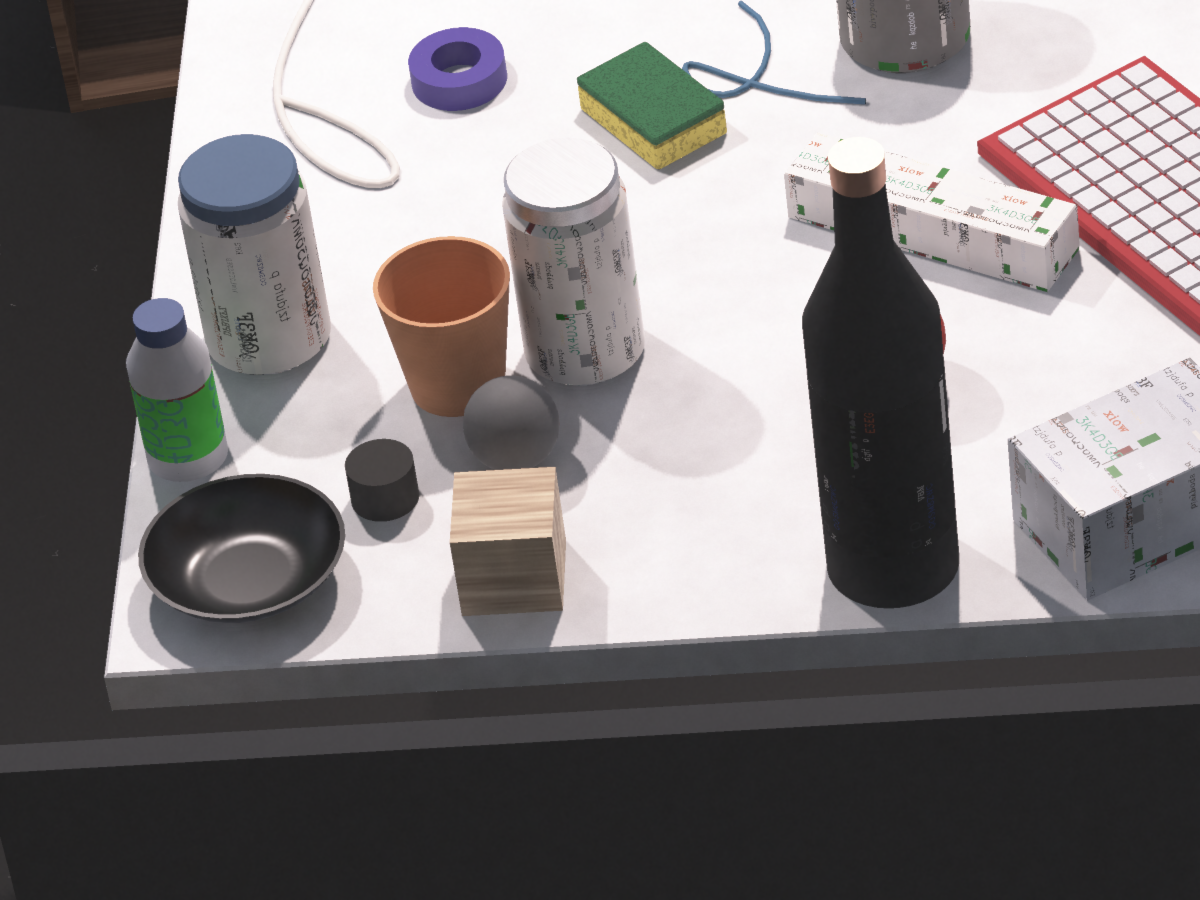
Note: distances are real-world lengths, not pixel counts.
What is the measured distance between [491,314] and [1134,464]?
0.396m

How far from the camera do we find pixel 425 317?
320.2cm

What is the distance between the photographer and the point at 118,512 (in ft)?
13.617

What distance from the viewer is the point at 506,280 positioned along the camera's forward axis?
10.315 ft

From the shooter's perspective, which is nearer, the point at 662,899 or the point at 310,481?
the point at 662,899

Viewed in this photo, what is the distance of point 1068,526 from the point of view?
2994 millimetres

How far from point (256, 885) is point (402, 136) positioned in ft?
2.378

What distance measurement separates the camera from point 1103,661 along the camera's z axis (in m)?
3.922

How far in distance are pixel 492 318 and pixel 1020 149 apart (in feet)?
1.216

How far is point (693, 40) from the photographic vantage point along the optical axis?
11.242 ft

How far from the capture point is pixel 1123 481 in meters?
2.989

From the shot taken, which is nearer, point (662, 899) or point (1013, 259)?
point (662, 899)

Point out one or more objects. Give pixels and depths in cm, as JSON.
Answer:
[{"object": "bottle", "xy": [175, 394], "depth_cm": 312.0}]

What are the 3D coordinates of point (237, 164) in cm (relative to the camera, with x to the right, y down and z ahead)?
(-21.4, -16.9, 316.7)

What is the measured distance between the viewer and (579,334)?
3158mm

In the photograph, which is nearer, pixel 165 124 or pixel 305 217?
pixel 305 217

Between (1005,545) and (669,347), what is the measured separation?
0.271 m

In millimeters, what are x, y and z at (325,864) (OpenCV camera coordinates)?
(-143, 216, 2789)
